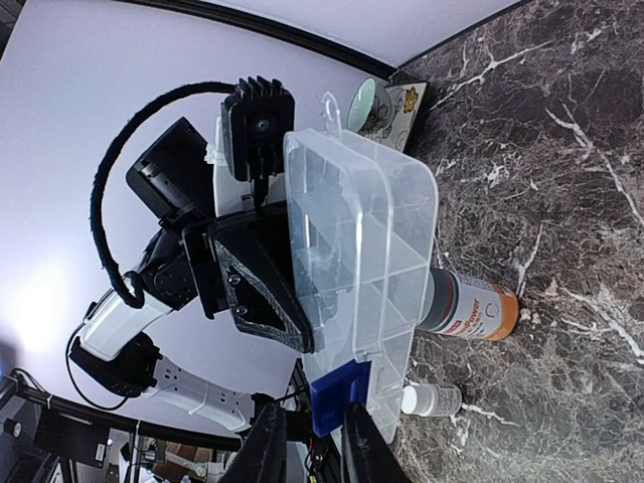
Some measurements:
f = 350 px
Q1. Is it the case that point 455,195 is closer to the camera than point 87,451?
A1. yes

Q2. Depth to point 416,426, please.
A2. 14.0 in

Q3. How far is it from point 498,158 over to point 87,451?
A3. 46.7 in

